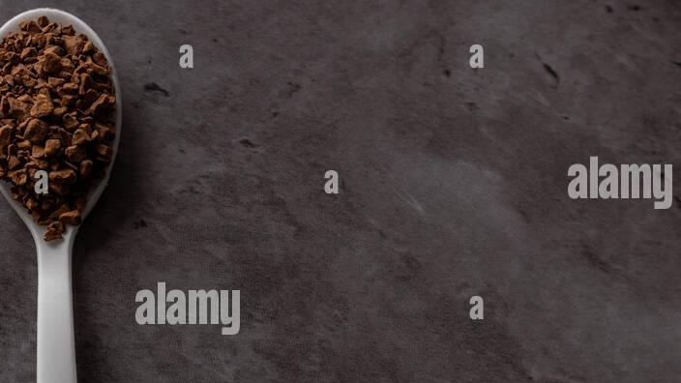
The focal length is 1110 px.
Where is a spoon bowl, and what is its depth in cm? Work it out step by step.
Pixel: (117, 108)
Endpoints: (40, 8), (65, 242)
Apparent span = √((65 - 40)² + (242 - 8)²) = 235 px
True span ≈ 5.0 cm
Distance from the camera = focal length × true span / apparent span = 1110 × 5.0 / 235 = 23.6 cm
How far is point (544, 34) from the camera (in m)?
0.243
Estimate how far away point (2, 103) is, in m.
0.234
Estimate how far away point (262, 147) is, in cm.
24.1
